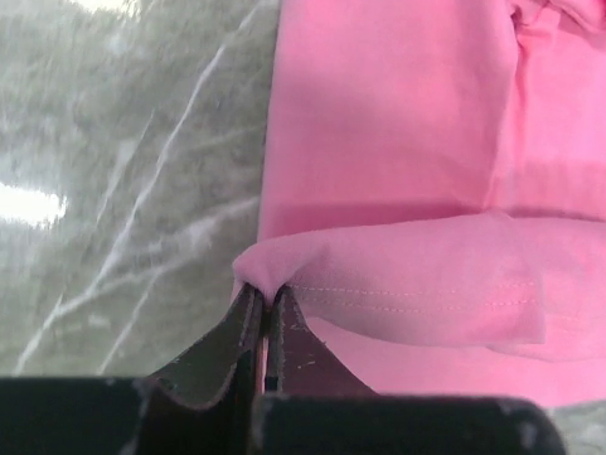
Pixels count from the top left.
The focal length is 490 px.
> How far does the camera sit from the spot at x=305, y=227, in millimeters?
210 millimeters
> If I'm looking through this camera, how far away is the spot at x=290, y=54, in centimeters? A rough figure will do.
19 centimeters
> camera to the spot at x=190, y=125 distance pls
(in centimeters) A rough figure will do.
19 centimeters
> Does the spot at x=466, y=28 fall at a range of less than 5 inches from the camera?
no
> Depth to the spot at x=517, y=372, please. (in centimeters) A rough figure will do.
26 centimeters
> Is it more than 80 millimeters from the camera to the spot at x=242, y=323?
yes
